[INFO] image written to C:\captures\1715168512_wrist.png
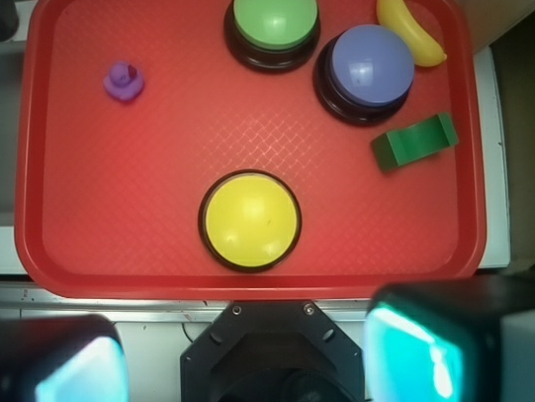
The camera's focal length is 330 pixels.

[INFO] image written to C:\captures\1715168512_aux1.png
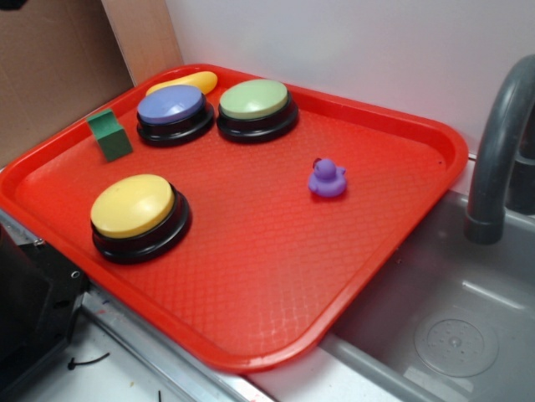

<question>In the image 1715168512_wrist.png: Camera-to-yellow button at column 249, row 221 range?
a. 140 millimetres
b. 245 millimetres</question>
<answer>b.</answer>
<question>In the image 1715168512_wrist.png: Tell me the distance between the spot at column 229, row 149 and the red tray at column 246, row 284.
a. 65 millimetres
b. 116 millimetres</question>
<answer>b.</answer>
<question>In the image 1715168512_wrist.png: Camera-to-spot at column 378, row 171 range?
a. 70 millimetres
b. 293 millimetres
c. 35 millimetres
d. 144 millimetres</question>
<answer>b.</answer>
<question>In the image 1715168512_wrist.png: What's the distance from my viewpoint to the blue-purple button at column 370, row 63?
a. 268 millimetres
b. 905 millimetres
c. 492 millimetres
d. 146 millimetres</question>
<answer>a.</answer>
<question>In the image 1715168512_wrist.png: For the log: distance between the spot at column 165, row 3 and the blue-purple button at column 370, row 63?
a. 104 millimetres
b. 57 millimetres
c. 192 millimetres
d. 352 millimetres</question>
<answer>c.</answer>
